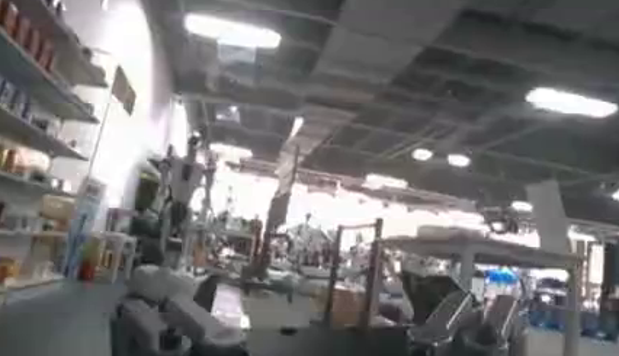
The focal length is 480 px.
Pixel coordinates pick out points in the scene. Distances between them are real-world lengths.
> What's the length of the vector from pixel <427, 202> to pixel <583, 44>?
roughly 4.22 meters
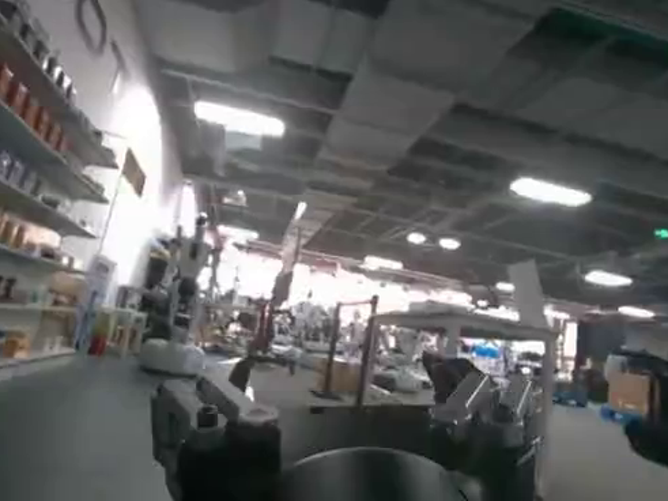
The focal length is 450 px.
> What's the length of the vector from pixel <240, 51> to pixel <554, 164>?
roughly 4.51 meters
